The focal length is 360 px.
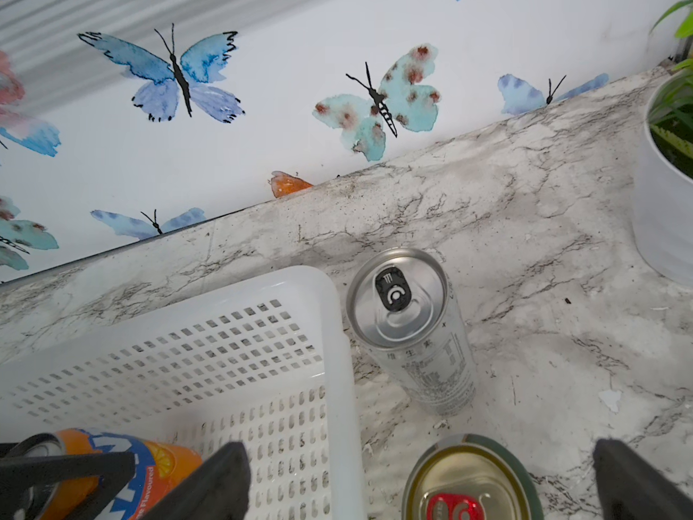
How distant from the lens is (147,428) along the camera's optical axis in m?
0.372

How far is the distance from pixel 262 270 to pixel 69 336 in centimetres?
25.2

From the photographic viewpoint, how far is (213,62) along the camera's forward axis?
15.65 inches

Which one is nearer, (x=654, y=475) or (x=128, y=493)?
(x=654, y=475)

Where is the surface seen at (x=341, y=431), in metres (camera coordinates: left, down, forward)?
(0.001, 0.085, 0.193)

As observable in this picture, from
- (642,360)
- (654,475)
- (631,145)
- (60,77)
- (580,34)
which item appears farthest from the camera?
(60,77)

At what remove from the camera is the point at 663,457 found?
20.0cm

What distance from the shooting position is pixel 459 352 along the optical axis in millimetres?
193

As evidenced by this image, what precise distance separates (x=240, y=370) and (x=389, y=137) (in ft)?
0.964

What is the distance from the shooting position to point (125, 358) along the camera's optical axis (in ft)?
1.039

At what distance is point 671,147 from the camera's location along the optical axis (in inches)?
7.39

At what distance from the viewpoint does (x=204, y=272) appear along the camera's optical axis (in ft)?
1.543

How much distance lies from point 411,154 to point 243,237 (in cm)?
23.1

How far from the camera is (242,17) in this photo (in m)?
0.367

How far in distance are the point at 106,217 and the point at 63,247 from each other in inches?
3.81

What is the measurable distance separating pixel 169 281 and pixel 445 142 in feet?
1.229

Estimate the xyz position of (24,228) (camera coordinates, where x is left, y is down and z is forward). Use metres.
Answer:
(0.417, -0.039, 0.565)

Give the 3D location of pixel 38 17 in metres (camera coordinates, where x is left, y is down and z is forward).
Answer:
(0.270, -0.203, 0.382)

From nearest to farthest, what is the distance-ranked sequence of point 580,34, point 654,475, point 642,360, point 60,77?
point 654,475 < point 642,360 < point 580,34 < point 60,77

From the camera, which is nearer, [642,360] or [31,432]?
[642,360]

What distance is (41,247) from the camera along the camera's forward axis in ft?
1.939

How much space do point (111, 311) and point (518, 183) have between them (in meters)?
0.501

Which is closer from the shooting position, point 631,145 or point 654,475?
point 654,475
